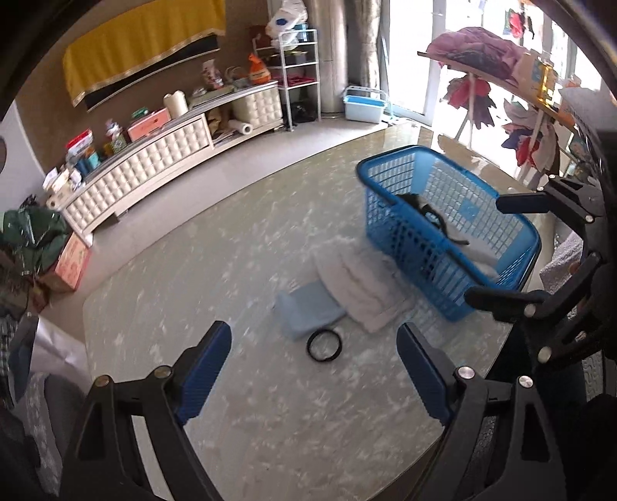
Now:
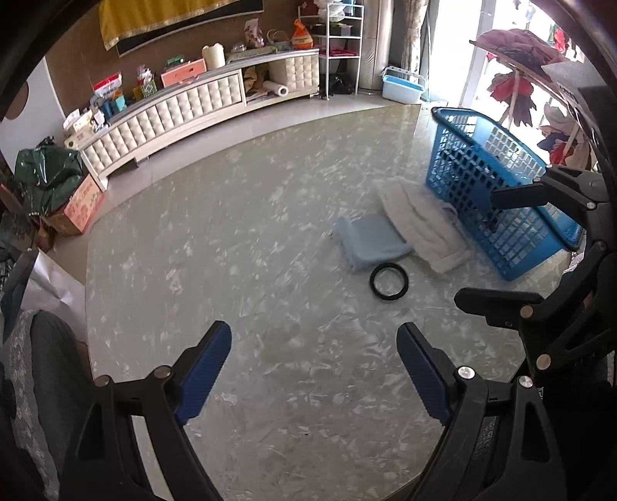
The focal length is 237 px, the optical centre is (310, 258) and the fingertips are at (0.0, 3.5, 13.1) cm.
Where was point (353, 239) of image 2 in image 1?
[289, 313]
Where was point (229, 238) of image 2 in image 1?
[193, 316]
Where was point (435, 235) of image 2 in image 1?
[368, 295]
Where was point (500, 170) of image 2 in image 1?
[423, 228]
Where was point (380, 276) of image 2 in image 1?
[317, 341]
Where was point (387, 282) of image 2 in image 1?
[323, 345]
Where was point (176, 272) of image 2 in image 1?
[157, 347]
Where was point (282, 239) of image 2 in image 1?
[235, 315]
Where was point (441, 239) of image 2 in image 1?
[374, 298]
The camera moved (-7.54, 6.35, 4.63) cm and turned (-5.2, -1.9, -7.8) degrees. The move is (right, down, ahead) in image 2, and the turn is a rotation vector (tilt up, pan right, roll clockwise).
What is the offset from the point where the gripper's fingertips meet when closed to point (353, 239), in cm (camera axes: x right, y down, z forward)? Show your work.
In image 1: (289, 313)
Lens distortion: small
Without the rotation = (289, 313) rotated by (5.2, 1.9, 7.8) degrees = (291, 288)
Disparity in x = 291 - 353 = -62 px
Pixels from centre = 291 - 310 = -19 px
Depth = (focal length · move right - pixels from centre · move ahead) / disparity = (237 · (-7.54) - (-19) · 4.63) / (-62) = (-1786.98 - (-87.97)) / (-62) = -1699.01 / (-62) = 27.4 cm
Right of the camera = (x - centre x) · depth / focal length = (353 - 310) · 27.4 / 237 = 5.0 cm
Down from the camera = (y - centre y) · depth / focal length = (239 - 258) · 27.4 / 237 = -2.2 cm
From the fingertips = (right, down, depth) - fingertips = (5.0, -2.2, 27.4) - (0.0, 3.5, 13.1) = (5.0, -5.7, 14.3) cm
Between the fingers? no
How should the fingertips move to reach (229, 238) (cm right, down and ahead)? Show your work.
In image 1: (193, 316)
Lens distortion: too large to triangulate
Estimated depth ≈ 30.5 cm
Right of the camera ≈ -10.9 cm
Down from the camera ≈ -2.7 cm
From the fingertips = (right, down, depth) - fingertips = (-10.9, -2.7, 30.5) - (0.0, 3.5, 13.1) = (-10.9, -6.2, 17.4) cm
Between the fingers? no
